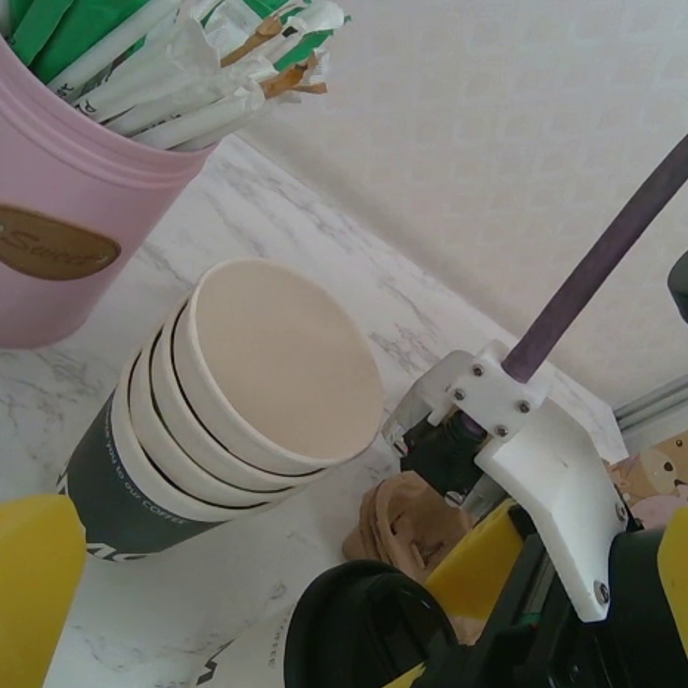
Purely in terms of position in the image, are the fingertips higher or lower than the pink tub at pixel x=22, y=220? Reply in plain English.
In the image, the fingertips appear lower than the pink tub at pixel x=22, y=220.
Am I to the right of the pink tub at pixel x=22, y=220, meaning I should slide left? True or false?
True.
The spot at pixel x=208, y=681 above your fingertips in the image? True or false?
False.
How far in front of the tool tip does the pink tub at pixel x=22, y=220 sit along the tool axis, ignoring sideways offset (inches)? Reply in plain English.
Counting only the direction the gripper points, the pink tub at pixel x=22, y=220 is ahead of the jaw tips by 6.4 in.
